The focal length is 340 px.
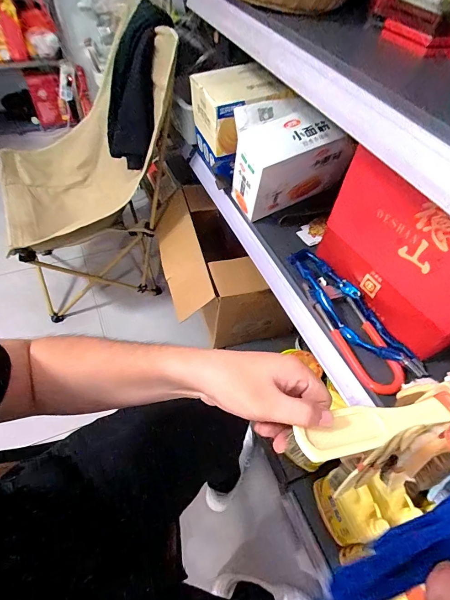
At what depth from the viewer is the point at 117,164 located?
1.199 meters

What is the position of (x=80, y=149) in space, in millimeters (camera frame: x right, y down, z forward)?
(-532, -552, 1250)

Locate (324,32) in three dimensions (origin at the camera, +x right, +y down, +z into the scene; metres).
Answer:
(0.189, -0.507, 0.650)

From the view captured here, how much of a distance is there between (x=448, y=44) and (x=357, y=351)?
0.511 m

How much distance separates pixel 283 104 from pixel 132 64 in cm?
59.3

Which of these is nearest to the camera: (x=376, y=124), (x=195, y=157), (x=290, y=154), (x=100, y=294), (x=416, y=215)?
(x=376, y=124)

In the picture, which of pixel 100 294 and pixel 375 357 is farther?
pixel 100 294

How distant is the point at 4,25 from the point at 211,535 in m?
2.360

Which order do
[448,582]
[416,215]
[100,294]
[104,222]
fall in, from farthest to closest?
1. [100,294]
2. [104,222]
3. [416,215]
4. [448,582]

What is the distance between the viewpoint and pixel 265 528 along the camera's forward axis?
0.923 metres

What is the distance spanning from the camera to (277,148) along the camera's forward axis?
67.5cm

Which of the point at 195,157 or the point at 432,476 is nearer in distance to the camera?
the point at 432,476

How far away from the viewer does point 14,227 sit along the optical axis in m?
1.183

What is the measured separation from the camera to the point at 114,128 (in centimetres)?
115.0

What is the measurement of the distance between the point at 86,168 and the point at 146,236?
37.2 cm

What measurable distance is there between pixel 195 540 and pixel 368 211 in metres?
0.961

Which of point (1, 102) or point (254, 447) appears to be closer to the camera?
point (254, 447)

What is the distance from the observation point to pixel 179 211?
1.191 metres

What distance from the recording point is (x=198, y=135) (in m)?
0.927

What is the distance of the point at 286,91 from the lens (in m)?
0.781

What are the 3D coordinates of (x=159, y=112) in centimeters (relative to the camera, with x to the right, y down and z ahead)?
(-18.5, -53.1, 96.3)

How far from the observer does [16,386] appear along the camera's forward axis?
33.8 centimetres

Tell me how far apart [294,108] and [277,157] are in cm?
15.3
